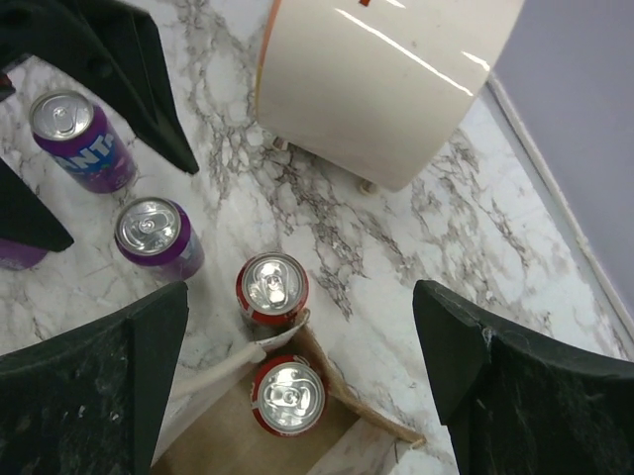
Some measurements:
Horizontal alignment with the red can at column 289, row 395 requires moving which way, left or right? Left.
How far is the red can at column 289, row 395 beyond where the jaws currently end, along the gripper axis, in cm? Close to 2 cm.
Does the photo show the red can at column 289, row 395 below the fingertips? Yes.
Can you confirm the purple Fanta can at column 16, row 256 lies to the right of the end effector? no
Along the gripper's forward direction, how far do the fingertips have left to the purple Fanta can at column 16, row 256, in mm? The purple Fanta can at column 16, row 256: 151 mm.
